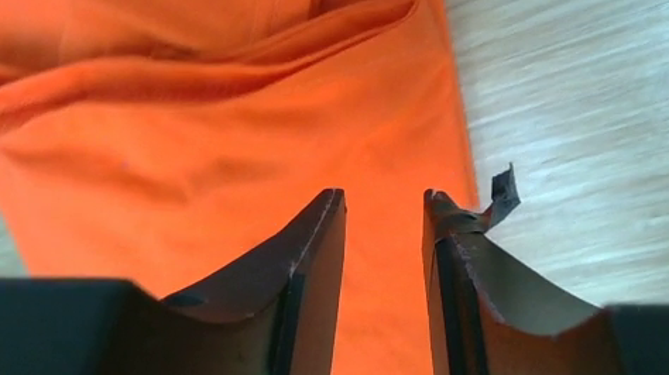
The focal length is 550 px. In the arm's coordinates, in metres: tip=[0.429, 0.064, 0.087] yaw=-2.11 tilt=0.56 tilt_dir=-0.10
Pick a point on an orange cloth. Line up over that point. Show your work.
Orange cloth: at (189, 0)
Where the gripper would land: (424, 128)
Error right in the picture ≈ -0.086 m
Error up in the picture ≈ 0.043 m
Picture right, in the arm's axes = (cos(yaw), sin(yaw)) = (cos(-2.11), sin(-2.11)) = (-0.513, -0.858)
Picture up, in the arm's axes = (-sin(yaw), cos(yaw)) = (0.858, -0.513)
Move = error right · picture right + error up · picture up = -0.086 · (-0.513, -0.858) + 0.043 · (0.858, -0.513) = (0.081, 0.052) m
New position = tip + move = (0.429, 0.064) + (0.081, 0.052) = (0.510, 0.116) m
Distance to move = √(0.081² + 0.052²) = 0.096 m
Lined up before the move (within 0.02 m)? 0.096 ≥ 0.02, so no
